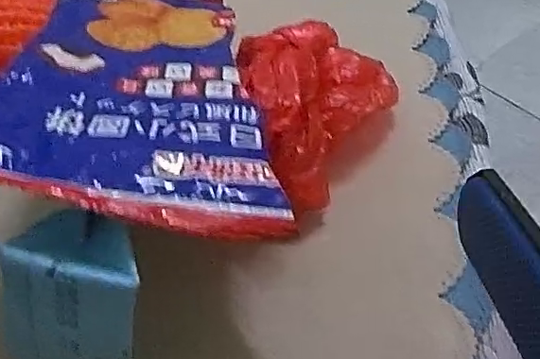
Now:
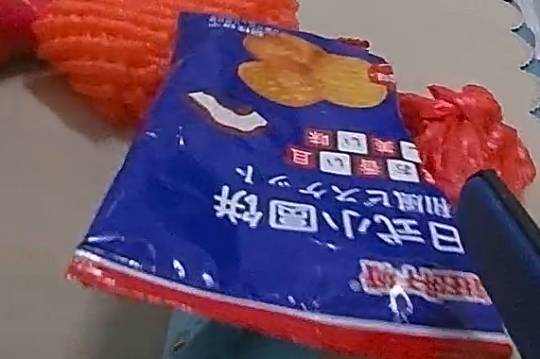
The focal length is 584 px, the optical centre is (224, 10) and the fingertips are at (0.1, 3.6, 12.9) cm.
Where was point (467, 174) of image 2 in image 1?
[281, 92]
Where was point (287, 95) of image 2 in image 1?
[128, 42]
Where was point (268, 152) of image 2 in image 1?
[102, 83]
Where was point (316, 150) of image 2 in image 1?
[144, 80]
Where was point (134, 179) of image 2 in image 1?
out of view
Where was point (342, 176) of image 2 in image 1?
[163, 97]
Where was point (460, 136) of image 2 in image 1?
[280, 59]
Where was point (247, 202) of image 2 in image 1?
[74, 118]
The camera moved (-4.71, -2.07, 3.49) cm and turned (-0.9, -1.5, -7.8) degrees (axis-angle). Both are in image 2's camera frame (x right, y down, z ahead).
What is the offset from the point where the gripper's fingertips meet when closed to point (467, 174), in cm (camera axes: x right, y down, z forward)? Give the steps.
Match in image 1: (281, 92)
Lens distortion: too large to triangulate
Depth by eye ≈ 14.8 cm
Right of the camera ≈ 6.8 cm
Down from the camera ≈ 4.6 cm
From the fingertips = (right, down, depth) - fingertips = (6.8, 4.6, 14.8) - (0.1, 3.6, 12.9) = (6.7, 1.0, 1.9) cm
Between the fingers? no
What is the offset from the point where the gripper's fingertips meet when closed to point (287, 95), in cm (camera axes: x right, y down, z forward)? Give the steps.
Match in image 1: (128, 42)
Lens distortion: small
Corrected for the turn = (128, 42) rotated by (0.9, 1.5, 7.8) degrees = (141, 21)
Shift in x = 141 - 287 = -146 px
Pixels from centre = 141 - 224 = -83 px
Depth = (focal length × move right - pixels from centre × move ahead) / shift = (584 × (-4.71) - (-83) × 3.49) / (-146) = (-2750.64 - (-289.67)) / (-146) = -2460.97 / (-146) = 16.9 cm
Right of the camera = (x - centre x) × depth / focal length = (287 - 224) × 16.9 / 584 = 1.8 cm
Down from the camera = (y - centre y) × depth / focal length = (95 - 10) × 16.9 / 584 = 2.5 cm
From the fingertips = (right, down, depth) - fingertips = (1.8, 2.5, 16.9) - (0.1, 3.6, 12.9) = (1.7, -1.1, 4.0) cm
Between the fingers? no
